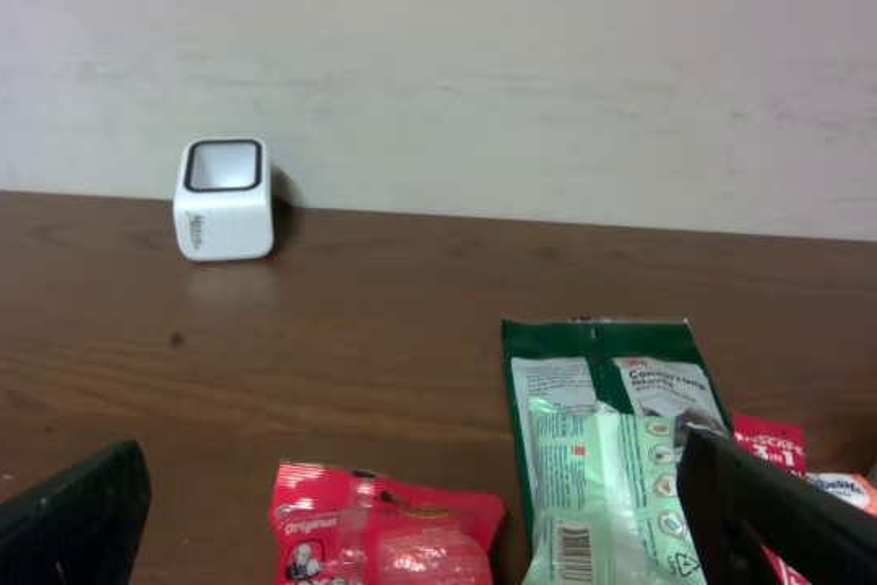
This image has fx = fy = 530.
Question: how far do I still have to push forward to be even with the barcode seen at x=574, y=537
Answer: 9.7 centimetres

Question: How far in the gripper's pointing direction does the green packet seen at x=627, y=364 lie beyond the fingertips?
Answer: 23.1 centimetres

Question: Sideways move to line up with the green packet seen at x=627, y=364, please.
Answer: 14.9 centimetres to the right

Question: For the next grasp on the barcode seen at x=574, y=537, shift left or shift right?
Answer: Right

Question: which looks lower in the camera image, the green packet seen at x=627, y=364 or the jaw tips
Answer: The jaw tips

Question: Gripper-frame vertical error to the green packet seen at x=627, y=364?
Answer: 12.2 centimetres down

